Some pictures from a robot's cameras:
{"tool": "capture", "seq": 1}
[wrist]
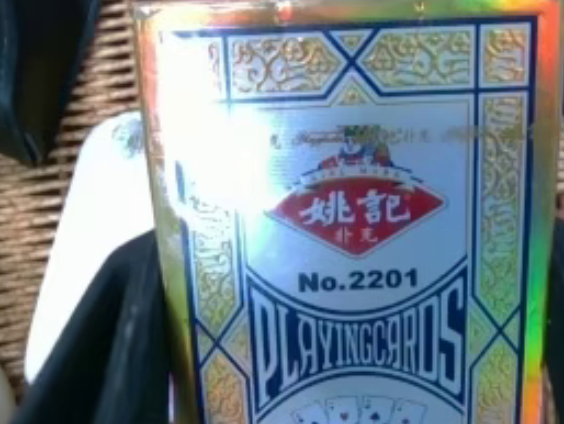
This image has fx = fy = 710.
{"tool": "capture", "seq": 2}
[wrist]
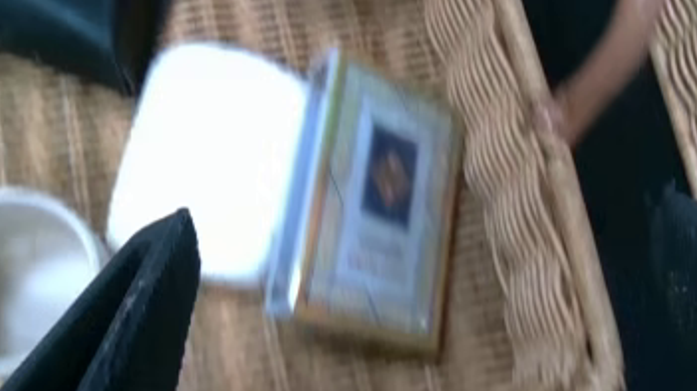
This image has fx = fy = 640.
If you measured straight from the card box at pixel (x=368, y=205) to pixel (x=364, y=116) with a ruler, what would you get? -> About 0.033 m.
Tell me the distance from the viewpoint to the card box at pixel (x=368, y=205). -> About 0.229 m.
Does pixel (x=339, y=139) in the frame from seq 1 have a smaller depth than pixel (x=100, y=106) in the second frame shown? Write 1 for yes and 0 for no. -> 1
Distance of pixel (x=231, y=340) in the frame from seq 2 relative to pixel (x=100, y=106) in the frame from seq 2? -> About 0.106 m.
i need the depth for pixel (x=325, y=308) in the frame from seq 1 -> About 0.110 m.
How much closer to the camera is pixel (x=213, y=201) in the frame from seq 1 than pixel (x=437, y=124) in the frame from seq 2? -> 0.141 m.
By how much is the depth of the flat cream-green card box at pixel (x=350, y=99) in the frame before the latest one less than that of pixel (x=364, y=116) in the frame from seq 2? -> 0.130 m.
